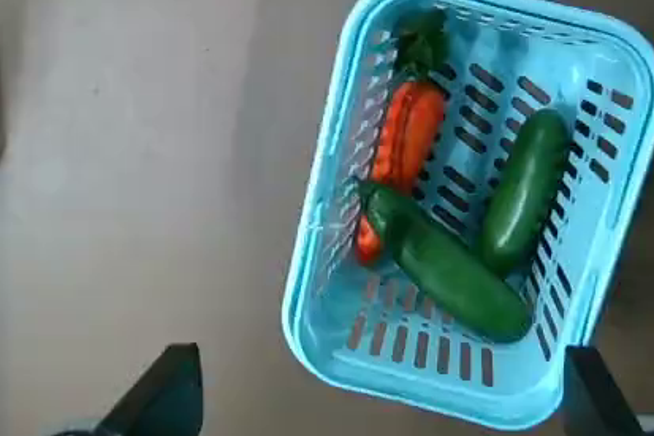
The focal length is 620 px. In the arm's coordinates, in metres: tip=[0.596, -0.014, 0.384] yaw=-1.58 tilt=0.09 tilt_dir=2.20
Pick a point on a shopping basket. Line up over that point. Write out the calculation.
Shopping basket: pixel (608, 227)
Where the gripper would land: (443, 125)
Offset right in the picture ≈ 0.109 m
Offset up in the picture ≈ -0.043 m
Picture right, in the arm's axes = (cos(yaw), sin(yaw)) = (cos(-1.58), sin(-1.58)) = (-0.009, -1.000)
Picture up, in the arm's axes = (-sin(yaw), cos(yaw)) = (1.000, -0.009)
Move = offset right * picture right + offset up * picture up = 0.109 * (-0.009, -1.000) + (-0.043) * (1.000, -0.009) = (-0.044, -0.109) m
Goal = tip + move = (0.596, -0.014) + (-0.044, -0.109) = (0.552, -0.123) m
Length of the move = sqrt((-0.044)^2 + (-0.109)^2) = 0.118 m
Lined up to begin with (within 0.02 m)? 0.118 >= 0.02, so no
